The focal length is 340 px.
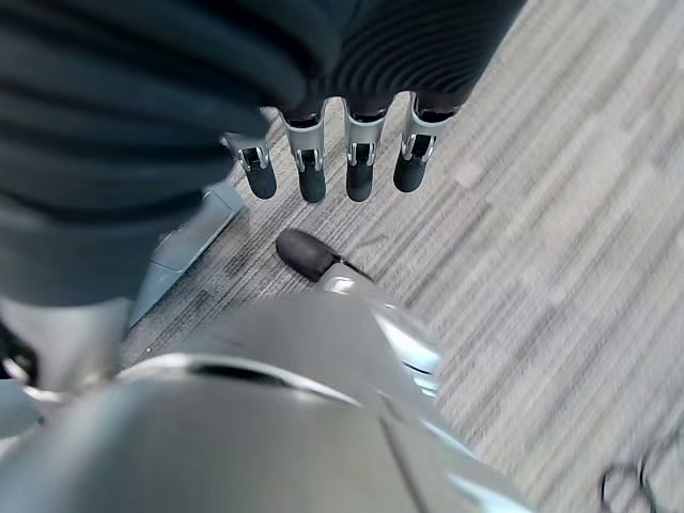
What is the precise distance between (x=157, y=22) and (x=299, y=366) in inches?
4.96

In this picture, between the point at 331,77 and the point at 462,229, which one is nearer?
the point at 331,77

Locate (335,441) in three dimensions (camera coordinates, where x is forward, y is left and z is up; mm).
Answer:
(115, -3, -58)

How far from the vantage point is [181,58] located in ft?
0.24

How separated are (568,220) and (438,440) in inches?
24.30

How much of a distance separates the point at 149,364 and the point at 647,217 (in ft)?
2.70

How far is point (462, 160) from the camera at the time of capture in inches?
24.63

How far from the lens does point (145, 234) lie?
0.398 ft

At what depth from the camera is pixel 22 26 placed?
6.4cm

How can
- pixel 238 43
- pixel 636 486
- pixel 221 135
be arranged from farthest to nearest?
pixel 636 486 > pixel 221 135 > pixel 238 43

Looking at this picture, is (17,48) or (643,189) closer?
(17,48)

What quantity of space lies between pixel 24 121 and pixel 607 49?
93.9 centimetres

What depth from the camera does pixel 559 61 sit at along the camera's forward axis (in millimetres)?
652

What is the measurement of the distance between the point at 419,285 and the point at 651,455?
0.48m

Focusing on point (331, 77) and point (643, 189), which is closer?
point (331, 77)

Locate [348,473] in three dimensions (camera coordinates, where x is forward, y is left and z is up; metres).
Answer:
(0.105, -0.007, -0.063)

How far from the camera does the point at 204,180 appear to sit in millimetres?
108

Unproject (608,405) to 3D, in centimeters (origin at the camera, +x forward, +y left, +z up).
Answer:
(57.2, -48.2, -22.7)

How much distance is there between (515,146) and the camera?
62.8 centimetres

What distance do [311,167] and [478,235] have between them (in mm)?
531

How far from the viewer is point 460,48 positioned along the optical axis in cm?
6.9

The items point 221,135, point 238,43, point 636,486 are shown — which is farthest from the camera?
point 636,486

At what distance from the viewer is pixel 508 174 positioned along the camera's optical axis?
24.47 inches
